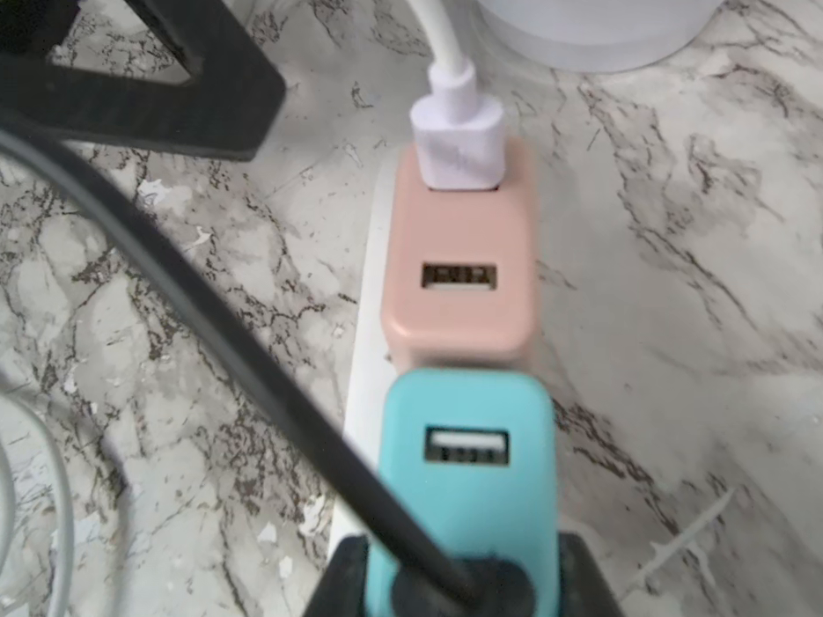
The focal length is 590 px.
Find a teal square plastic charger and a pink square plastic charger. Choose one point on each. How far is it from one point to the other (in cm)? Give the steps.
Teal square plastic charger: pixel (463, 472), depth ~ 8.0 cm
Pink square plastic charger: pixel (459, 279), depth ~ 10.0 cm
Offset in the image plane ~ 2.3 cm
Depth offset = 10.0 - 8.0 = 2.0 cm
Distance = sqrt(offset in the image plane**2 + depth offset**2) = sqrt(2.3**2 + 2.0**2) = 3.0 cm
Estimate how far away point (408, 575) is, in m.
0.071
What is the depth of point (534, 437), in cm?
8.2
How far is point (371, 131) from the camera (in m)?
0.208
